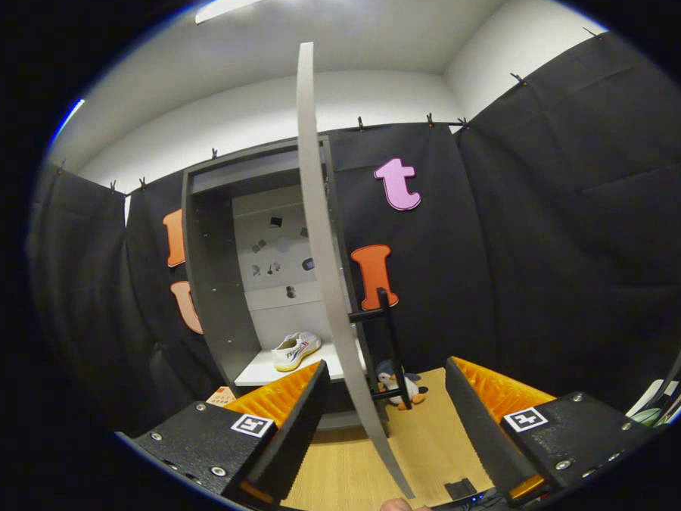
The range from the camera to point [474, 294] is 927mm.
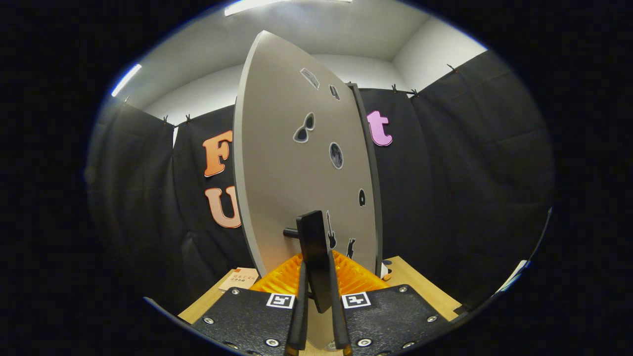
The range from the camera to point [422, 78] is 1067mm.
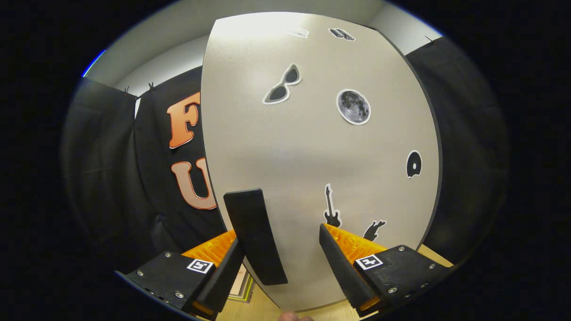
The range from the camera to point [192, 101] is 650mm.
